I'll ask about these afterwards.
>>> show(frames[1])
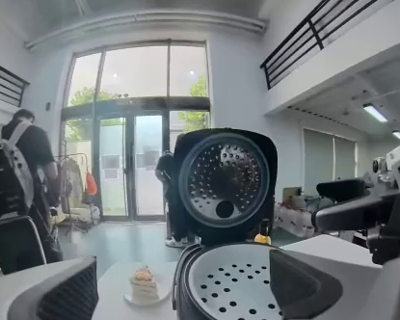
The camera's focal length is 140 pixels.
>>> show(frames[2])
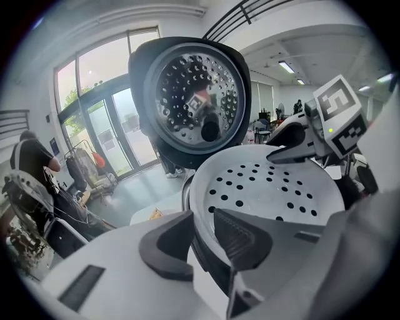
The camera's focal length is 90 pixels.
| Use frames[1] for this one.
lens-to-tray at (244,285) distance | 0.7 ft |
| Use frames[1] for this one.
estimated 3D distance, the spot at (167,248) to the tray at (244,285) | 6.6 ft |
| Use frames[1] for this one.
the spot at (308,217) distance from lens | 7.3 ft |
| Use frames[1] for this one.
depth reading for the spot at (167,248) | 6.1 ft |
